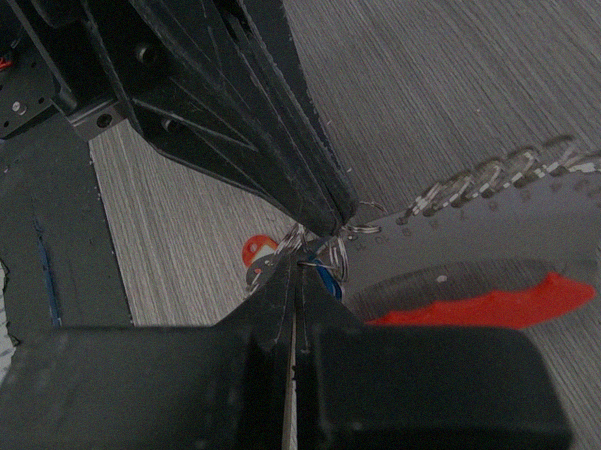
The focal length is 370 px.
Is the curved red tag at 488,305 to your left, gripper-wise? No.
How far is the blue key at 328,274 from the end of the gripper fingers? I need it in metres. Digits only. 0.015
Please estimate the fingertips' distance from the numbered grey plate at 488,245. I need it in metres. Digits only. 0.091
